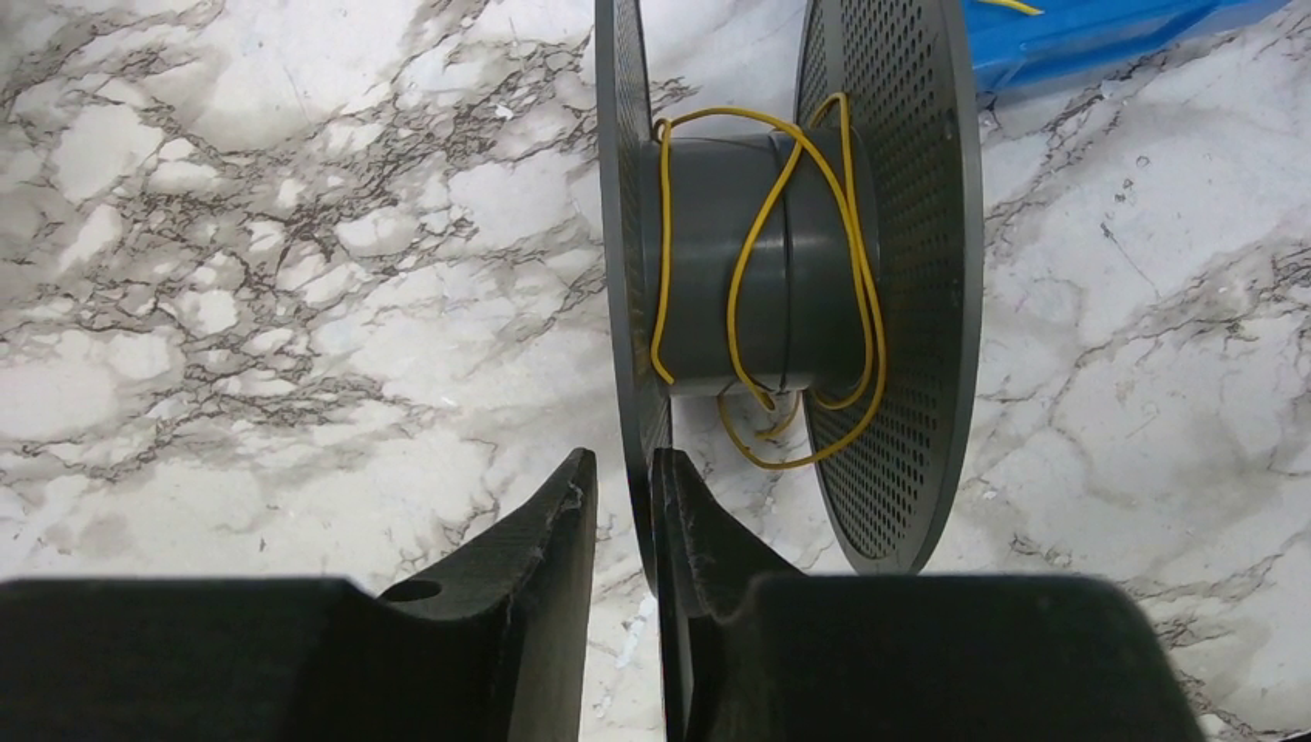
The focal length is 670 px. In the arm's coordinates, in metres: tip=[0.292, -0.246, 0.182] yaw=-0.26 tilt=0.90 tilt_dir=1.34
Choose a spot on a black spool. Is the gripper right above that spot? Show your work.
Black spool: pixel (727, 263)
Going straight down, the gripper lands at: (657, 428)
Offset right in the image ≈ 0.024 m
Offset up in the image ≈ 0.050 m
Image right, in the arm's axes = (cos(yaw), sin(yaw)) = (cos(-0.26), sin(-0.26)) = (0.966, -0.257)
Image up, in the arm's axes = (-sin(yaw), cos(yaw)) = (0.257, 0.966)
Move = offset right × image right + offset up × image up = 0.024 × (0.966, -0.257) + 0.050 × (0.257, 0.966) = (0.036, 0.042) m
Goal = tip + move = (0.292, -0.246) + (0.036, 0.042) = (0.328, -0.204) m
Length of the move = √(0.036² + 0.042²) = 0.055 m
Lined up (within 0.02 m)? 0.055 ≥ 0.02, so no
